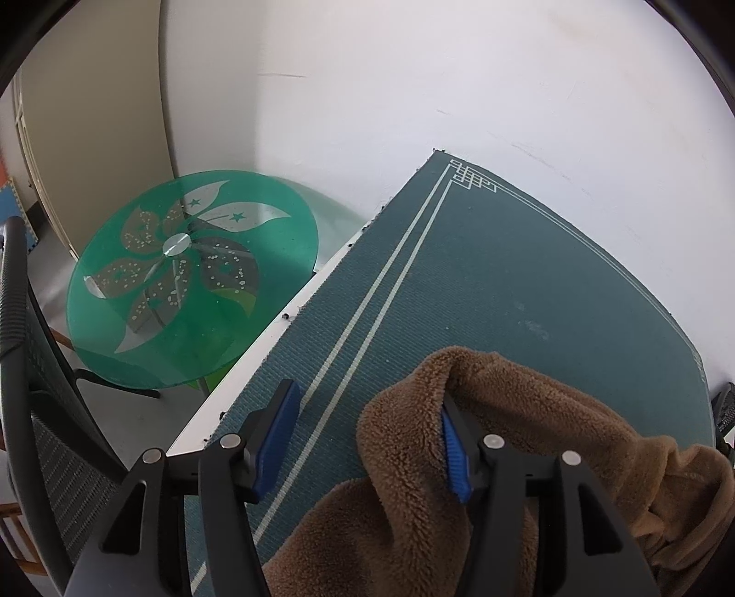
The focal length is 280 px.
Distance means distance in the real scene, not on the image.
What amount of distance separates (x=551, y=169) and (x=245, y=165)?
1.859 feet

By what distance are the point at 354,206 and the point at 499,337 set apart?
1.307 ft

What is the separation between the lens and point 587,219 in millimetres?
307

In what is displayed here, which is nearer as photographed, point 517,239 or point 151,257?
point 517,239

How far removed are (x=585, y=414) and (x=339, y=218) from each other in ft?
1.67

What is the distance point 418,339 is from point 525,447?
0.08 m

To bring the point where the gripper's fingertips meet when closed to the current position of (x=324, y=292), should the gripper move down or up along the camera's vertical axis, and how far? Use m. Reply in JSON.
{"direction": "up", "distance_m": 0.045}

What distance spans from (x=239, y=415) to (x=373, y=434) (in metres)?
0.06

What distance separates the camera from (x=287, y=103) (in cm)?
37.8

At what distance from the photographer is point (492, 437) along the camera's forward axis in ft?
0.24

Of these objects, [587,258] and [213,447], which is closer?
[213,447]

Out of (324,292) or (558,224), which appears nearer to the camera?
(324,292)

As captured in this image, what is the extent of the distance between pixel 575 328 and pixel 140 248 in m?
0.57

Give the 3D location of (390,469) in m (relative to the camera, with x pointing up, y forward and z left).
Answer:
(-0.053, 0.084, -0.009)

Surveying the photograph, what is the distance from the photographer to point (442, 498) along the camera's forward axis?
0.254ft

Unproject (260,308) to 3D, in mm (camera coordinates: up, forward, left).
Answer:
(3, 337, 127)

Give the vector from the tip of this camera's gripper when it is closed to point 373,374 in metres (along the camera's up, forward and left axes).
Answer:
(0.004, 0.005, -0.005)

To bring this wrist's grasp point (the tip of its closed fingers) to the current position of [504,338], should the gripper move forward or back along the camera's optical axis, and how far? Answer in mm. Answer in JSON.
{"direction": "forward", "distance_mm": 36}

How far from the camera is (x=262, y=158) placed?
482 millimetres

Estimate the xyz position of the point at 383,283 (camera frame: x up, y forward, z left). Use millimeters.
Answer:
(17, 172, -12)

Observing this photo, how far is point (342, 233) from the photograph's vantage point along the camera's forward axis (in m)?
0.55

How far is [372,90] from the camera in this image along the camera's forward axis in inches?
12.56

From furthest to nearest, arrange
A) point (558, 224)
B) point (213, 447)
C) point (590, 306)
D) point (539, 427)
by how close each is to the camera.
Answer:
point (558, 224), point (590, 306), point (539, 427), point (213, 447)

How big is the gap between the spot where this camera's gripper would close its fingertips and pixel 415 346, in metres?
0.04

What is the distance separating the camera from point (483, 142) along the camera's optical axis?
1.029 ft

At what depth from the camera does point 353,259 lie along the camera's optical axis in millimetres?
178

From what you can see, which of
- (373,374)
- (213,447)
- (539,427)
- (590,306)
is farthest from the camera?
(590,306)
